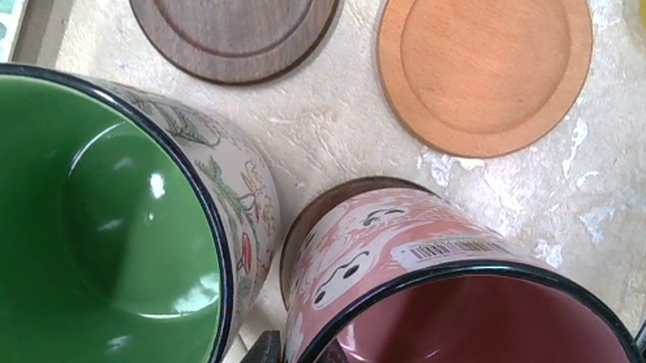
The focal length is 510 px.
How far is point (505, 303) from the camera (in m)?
0.176
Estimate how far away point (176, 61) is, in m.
0.214
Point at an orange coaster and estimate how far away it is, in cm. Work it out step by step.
Pixel: (487, 38)
Opposite edges: (379, 48), (590, 48)
Apparent size = 590 - 379 = 211 px
Physical size ≈ 8.9 cm
Depth = focal length × physical size / apparent size = 510 × 8.9 / 211 = 21.5 cm
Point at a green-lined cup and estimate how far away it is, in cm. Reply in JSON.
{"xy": [91, 223], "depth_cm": 22.0}
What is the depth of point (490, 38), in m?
0.214
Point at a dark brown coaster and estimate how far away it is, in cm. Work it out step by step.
Pixel: (236, 11)
Opposite edges: (133, 11), (334, 11)
Apparent size = 334 - 133 = 201 px
Physical size ≈ 8.4 cm
Depth = focal length × physical size / apparent size = 510 × 8.4 / 201 = 21.3 cm
